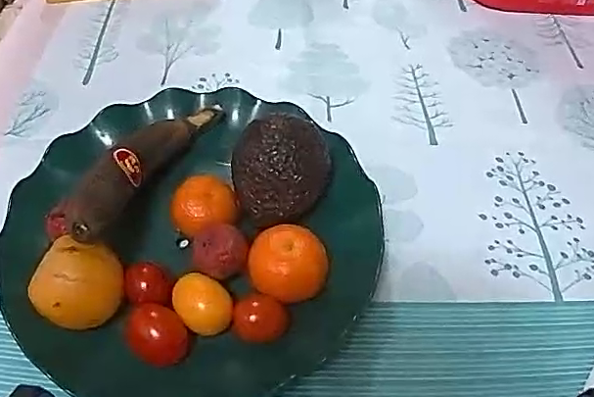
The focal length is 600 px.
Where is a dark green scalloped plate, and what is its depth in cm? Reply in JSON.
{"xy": [225, 373], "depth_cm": 31.4}
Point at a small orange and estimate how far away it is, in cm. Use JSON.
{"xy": [286, 263], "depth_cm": 32.7}
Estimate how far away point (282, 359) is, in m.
0.32
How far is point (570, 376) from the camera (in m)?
0.33
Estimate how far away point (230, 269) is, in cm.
33.0
